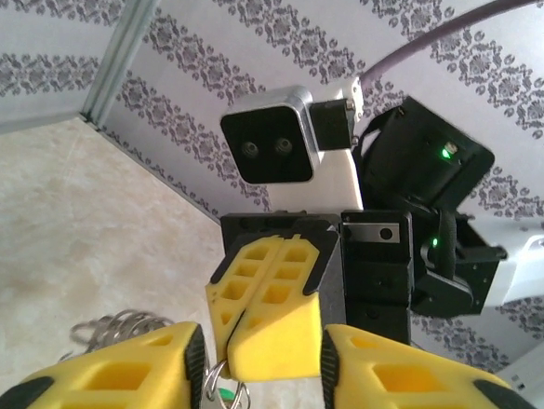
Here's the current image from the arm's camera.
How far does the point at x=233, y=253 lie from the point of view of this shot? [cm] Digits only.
17.1
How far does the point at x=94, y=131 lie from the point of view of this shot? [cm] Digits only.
67.1
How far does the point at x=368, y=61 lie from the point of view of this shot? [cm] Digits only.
62.2
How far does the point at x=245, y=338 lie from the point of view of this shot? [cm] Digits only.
12.6
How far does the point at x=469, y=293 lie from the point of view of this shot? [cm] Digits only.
25.1
